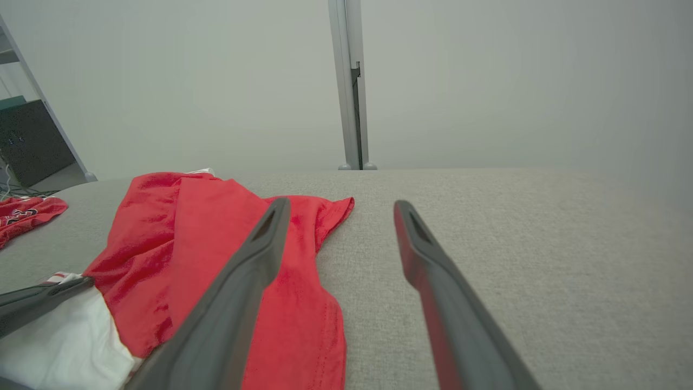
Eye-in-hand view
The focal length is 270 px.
Need depth of the garment located at <216, 239> from the camera. In centimeters, please. Number only. 24.1
Can you tell if the point at <52, 183> is more than 300cm away from the camera? No.
Looking at this photo, is the point at <410, 143> or the point at <590, 375> farther from where the picture was taken? point at <410, 143>
Estimate the real-world distance between the point at <588, 83> and the garment located at <216, 239>. In centimeters, please. Number only. 74.1
What's the camera depth reading for the point at <501, 212>, in centimeters? Number only. 29.2
Quick one: depth of the point at <519, 106>, in centimeters? Number only. 57.9
